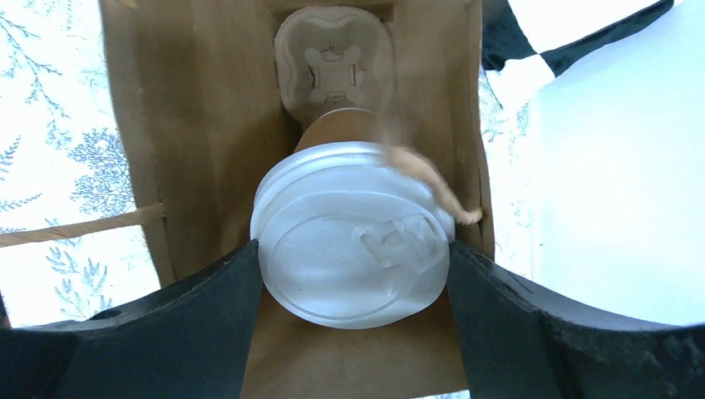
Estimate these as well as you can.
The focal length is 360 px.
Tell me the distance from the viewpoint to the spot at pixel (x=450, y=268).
13.8 cm.
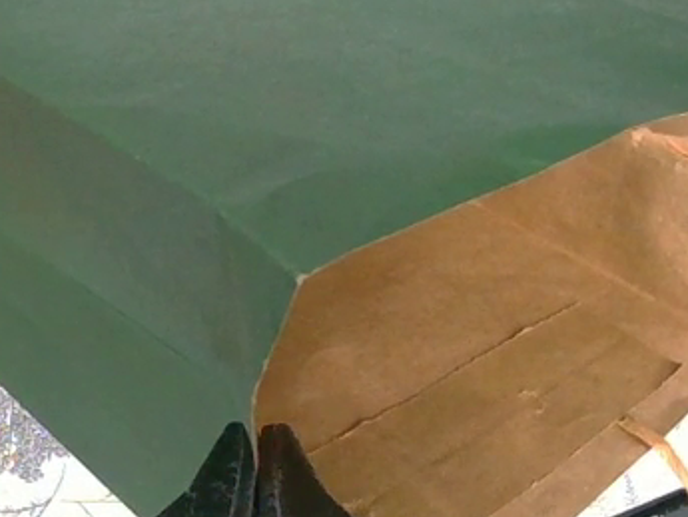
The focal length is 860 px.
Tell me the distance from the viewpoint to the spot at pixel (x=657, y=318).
26.0 cm.
